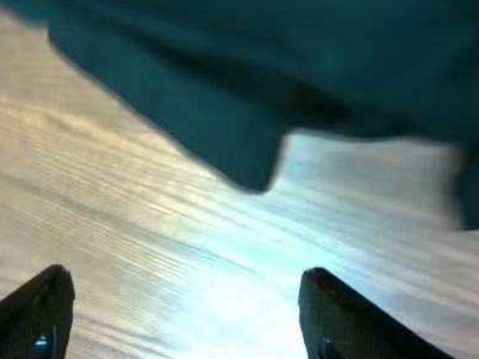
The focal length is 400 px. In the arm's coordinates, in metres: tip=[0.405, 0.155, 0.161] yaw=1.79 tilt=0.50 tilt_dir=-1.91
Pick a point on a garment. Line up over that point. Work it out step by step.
Garment: at (354, 31)
Going straight down, the gripper lands at: (300, 156)
Error right in the picture ≈ 0.027 m
Error up in the picture ≈ 0.076 m
Picture right, in the arm's axes = (cos(yaw), sin(yaw)) = (cos(1.79), sin(1.79)) = (-0.217, 0.976)
Picture up, in the arm's axes = (-sin(yaw), cos(yaw)) = (-0.976, -0.217)
Move = error right × picture right + error up × picture up = 0.027 × (-0.217, 0.976) + 0.076 × (-0.976, -0.217) = (-0.080, 0.010) m
New position = tip + move = (0.405, 0.155) + (-0.080, 0.010) = (0.325, 0.165) m
Length of the move = √((-0.080)² + 0.010²) = 0.081 m
Lined up before the move (within 0.02 m)? 0.081 ≥ 0.02, so no
